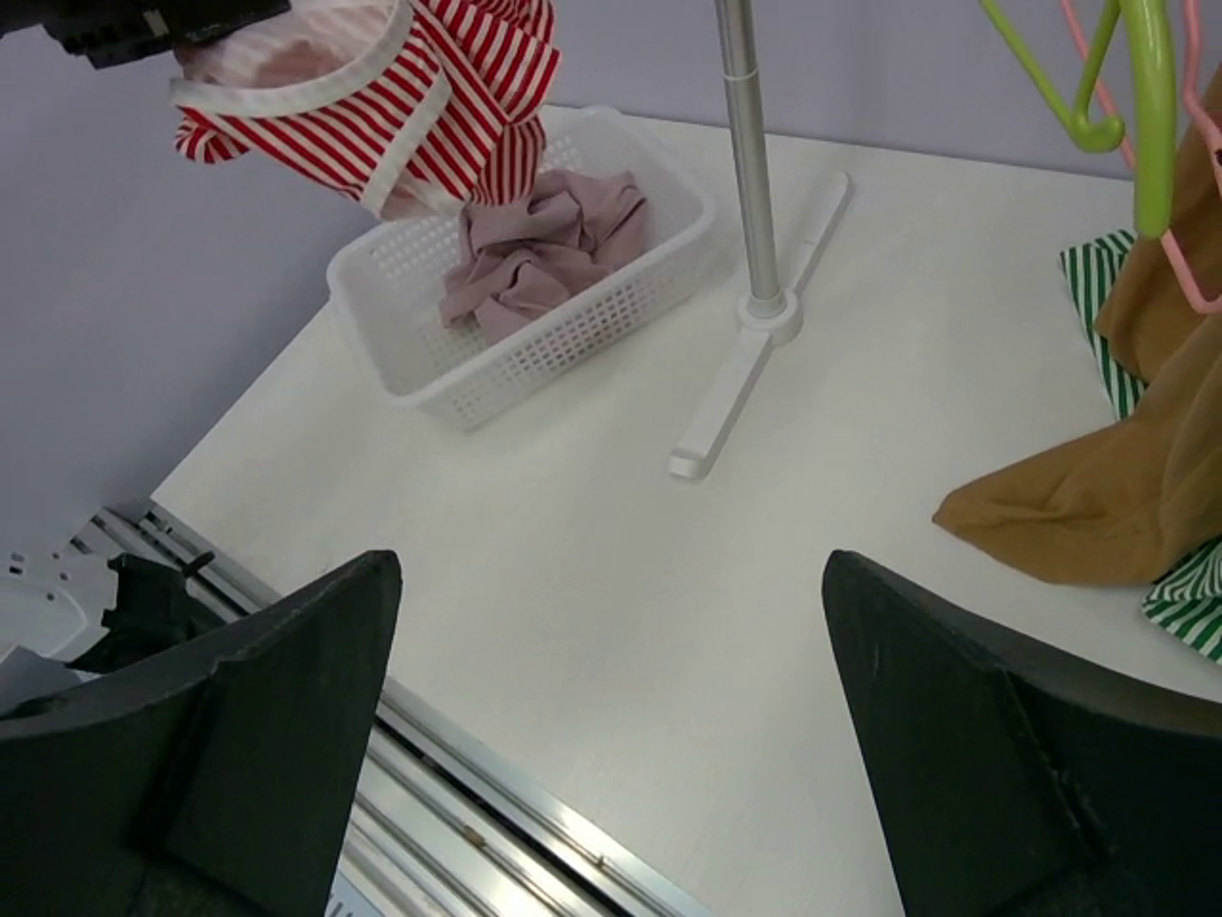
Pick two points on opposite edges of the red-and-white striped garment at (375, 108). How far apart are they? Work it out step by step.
True size ≈ 18.4 cm
Edge pixels: (180, 108), (539, 108)
Size in the image = 539 - 180 = 359 px
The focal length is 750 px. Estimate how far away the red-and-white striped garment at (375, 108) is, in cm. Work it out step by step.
Depth = focal length * true size / size in the image = 750 * 18.4 / 359 = 38.4 cm
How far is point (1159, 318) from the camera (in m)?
0.520
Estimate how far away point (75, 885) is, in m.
0.064
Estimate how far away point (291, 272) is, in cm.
91.5
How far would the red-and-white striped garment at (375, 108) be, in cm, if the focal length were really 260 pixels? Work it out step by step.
Depth = focal length * true size / size in the image = 260 * 18.4 / 359 = 13.3 cm
